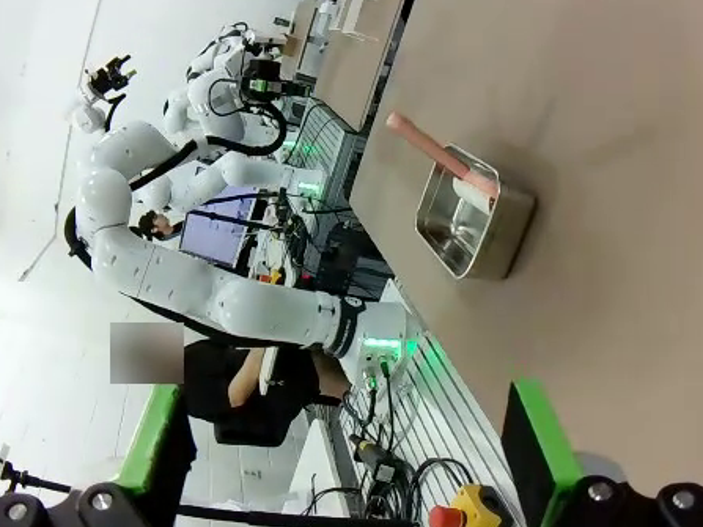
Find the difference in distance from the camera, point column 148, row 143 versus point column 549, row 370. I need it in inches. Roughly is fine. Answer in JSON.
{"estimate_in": 22}
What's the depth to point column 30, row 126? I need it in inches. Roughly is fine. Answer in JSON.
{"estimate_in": 149}
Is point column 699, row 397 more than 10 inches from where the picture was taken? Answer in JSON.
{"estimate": true}
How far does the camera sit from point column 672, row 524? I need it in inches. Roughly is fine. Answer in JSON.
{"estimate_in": 3}
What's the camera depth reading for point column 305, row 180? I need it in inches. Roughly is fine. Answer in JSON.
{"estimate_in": 86}
